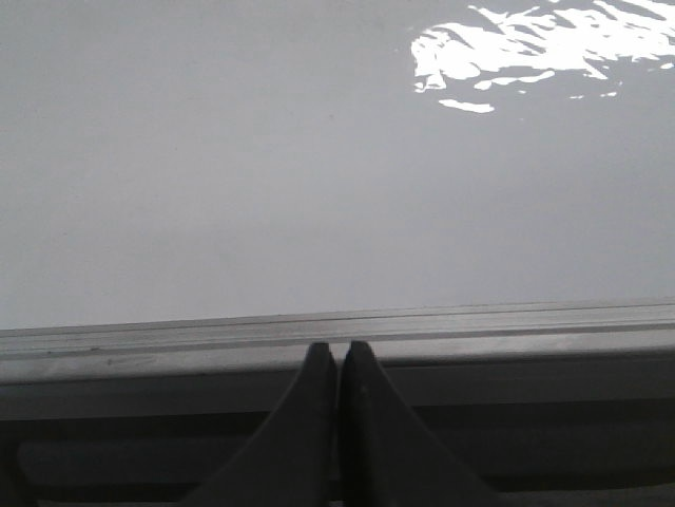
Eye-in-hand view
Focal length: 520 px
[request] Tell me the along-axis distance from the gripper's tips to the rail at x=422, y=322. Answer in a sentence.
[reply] The fingertips would draw level with the rail at x=422, y=322 after a forward move of 0.074 m.
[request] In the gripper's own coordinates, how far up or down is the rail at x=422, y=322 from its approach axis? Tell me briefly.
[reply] Go 0.029 m down.
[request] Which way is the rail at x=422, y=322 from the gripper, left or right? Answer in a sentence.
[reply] With the gripper as reference, the rail at x=422, y=322 sits to the right.
